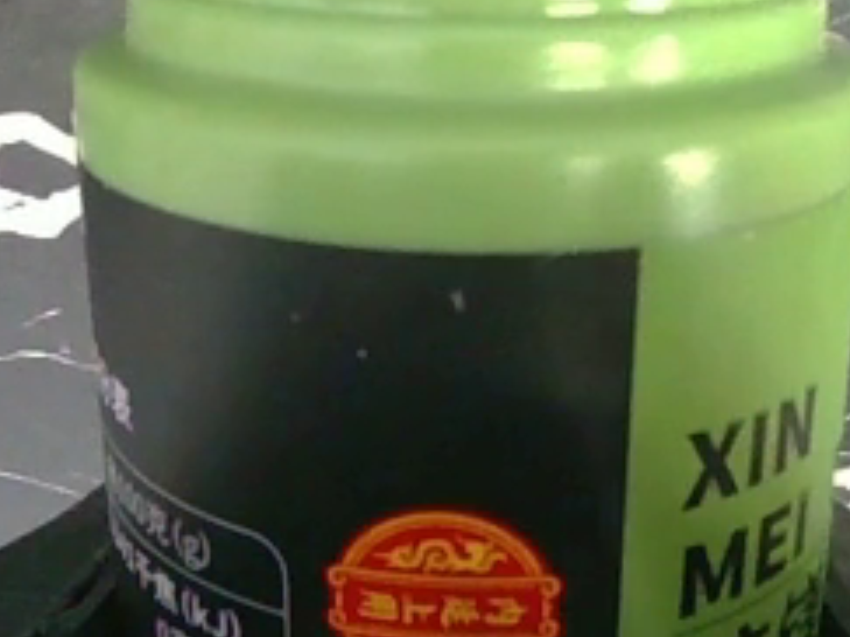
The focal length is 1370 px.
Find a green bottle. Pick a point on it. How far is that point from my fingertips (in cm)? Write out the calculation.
Where the fingertips would meet: pixel (470, 435), depth ≈ 14.9 cm
Green bottle: pixel (477, 106), depth ≈ 7.1 cm
Ahead = object depth − fingertip depth = 7.1 − 14.9 = -7.8 cm
Right of the fingertips ≈ 0.1 cm
Down from the fingertips ≈ -2.7 cm
Total distance = √(ahead² + right² + down²) = √((-7.8)² + 0.1² + (-2.7)²) = 8.3 cm
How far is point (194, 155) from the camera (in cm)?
7.4
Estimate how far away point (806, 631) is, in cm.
8.7
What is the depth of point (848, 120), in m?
0.080
